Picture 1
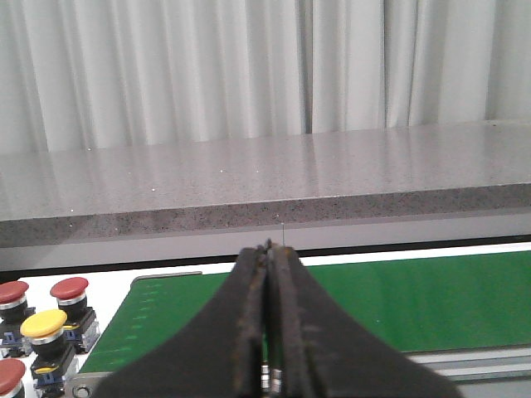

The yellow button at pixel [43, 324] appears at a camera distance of 373 millimetres.
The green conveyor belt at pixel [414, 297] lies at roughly 376 millimetres from the camera.
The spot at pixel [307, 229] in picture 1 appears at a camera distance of 618 millimetres.
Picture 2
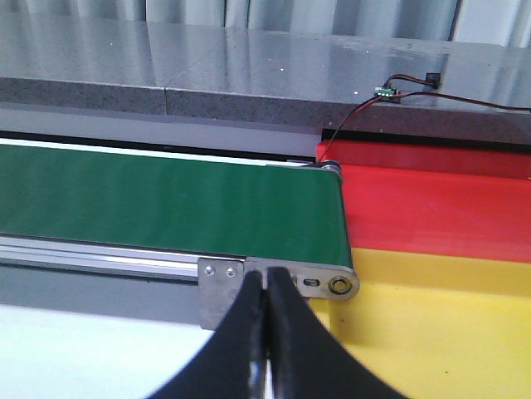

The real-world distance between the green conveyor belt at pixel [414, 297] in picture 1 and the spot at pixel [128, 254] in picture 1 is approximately 434 millimetres.
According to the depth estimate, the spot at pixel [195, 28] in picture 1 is 1008 millimetres from the camera.
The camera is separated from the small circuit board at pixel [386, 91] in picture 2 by 550 millimetres.
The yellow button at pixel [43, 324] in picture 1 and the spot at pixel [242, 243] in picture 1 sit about 305 millimetres from each other.
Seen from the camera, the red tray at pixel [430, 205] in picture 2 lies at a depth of 502 millimetres.
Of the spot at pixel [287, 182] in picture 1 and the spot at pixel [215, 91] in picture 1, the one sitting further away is the spot at pixel [215, 91] in picture 1.
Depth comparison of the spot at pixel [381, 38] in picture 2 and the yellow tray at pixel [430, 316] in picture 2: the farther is the spot at pixel [381, 38] in picture 2.
